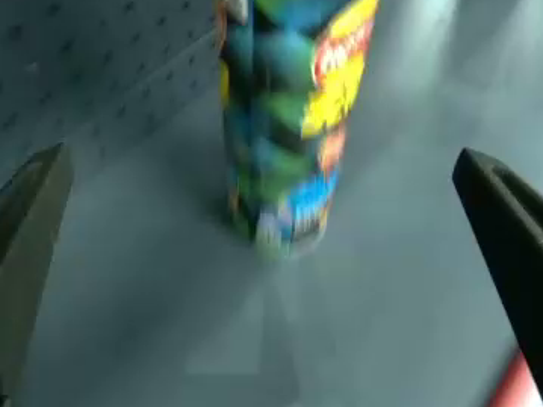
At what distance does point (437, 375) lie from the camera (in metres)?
0.287

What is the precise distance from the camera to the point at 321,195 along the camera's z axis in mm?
295

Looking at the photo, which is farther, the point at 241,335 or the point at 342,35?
the point at 241,335

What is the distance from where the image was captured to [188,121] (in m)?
0.400

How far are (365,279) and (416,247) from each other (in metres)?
0.043

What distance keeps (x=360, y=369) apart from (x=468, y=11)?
15.12 inches

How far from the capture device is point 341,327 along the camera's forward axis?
30.3 cm

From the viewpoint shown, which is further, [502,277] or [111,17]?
[111,17]

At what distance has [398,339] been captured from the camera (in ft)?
0.980

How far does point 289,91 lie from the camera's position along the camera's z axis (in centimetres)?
22.7

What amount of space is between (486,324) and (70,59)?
296 mm

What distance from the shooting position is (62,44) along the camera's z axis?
0.941 feet

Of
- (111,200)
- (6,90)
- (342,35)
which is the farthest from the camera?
(111,200)

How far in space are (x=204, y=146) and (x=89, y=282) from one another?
0.135 metres

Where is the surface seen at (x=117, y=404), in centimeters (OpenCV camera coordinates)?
(-8.6, 11.2, 27.3)

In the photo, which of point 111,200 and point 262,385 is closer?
point 262,385

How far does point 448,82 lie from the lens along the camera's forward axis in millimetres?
435

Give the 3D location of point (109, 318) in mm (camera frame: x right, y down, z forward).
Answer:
(-100, 71, 302)

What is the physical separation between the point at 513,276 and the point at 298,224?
0.672 feet

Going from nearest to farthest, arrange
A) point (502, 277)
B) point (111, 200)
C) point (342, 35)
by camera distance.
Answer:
1. point (502, 277)
2. point (342, 35)
3. point (111, 200)

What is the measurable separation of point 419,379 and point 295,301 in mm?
80

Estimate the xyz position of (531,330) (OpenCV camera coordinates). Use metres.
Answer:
(0.050, 0.024, 0.101)

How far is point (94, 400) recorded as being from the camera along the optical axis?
0.274 m
